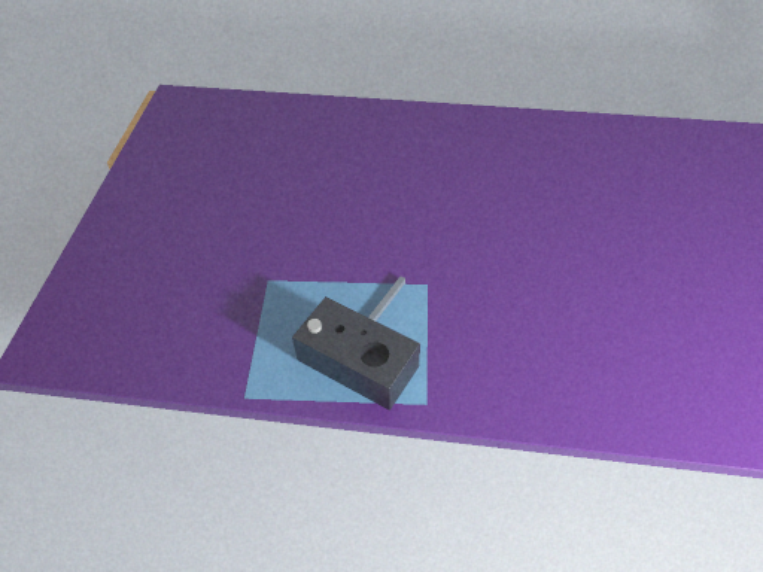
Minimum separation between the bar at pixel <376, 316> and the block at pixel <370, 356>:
34 mm
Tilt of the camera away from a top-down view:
38°
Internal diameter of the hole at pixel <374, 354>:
47 mm
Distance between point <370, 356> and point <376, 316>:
105 mm
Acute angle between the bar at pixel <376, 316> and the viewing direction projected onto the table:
34°
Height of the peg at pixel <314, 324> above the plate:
10 mm
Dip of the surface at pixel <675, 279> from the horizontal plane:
0°
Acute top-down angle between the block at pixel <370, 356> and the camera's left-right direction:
32°
